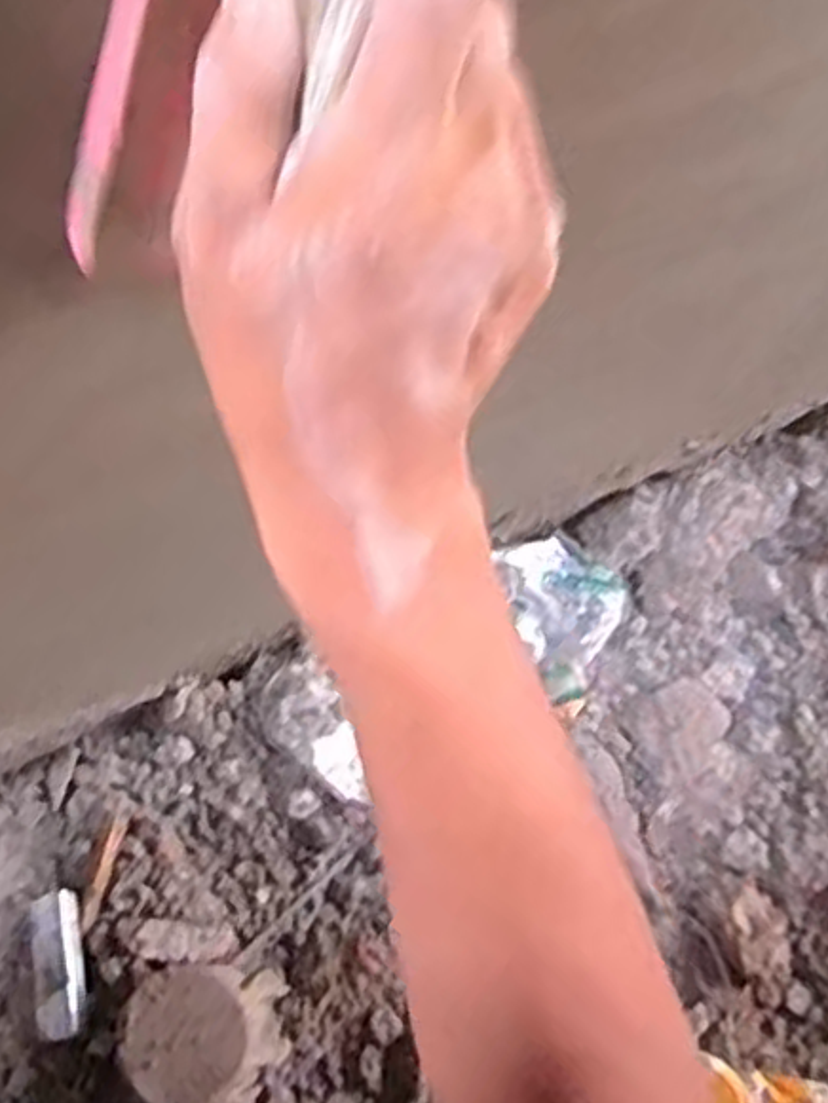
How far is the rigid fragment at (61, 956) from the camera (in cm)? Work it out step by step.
Opposite edges: (52, 891), (63, 1042)
True span ~ 9.5 cm
Span in pixels = sqrt((63 - 52)**2 + (1042 - 891)**2) = 151 px
Focal length ~ 1130 px
Depth = focal length * true span / span in pixels = 1130 * 9.5 / 151 = 71.1 cm
